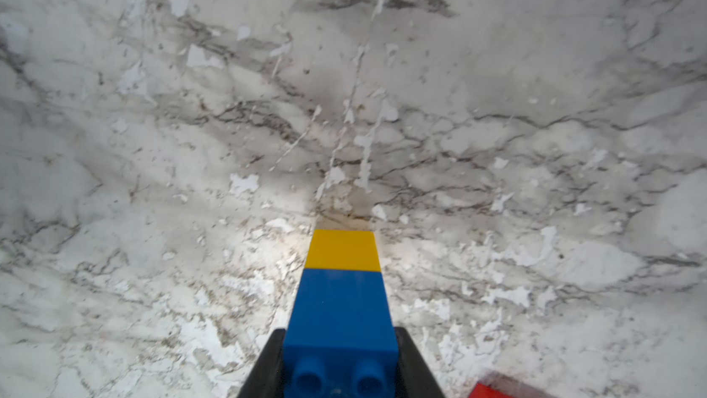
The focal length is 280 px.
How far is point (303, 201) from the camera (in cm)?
15.0
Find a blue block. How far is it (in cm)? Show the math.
Location: (339, 349)
Opposite edges: (283, 354), (398, 354)
Size in the image = 398 - 283 = 115 px
Physical size ≈ 3.1 cm
Distance = focal length * physical size / size in the image = 280 * 3.1 / 115 = 7.5 cm
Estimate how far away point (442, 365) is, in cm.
17.0
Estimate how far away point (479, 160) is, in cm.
14.5
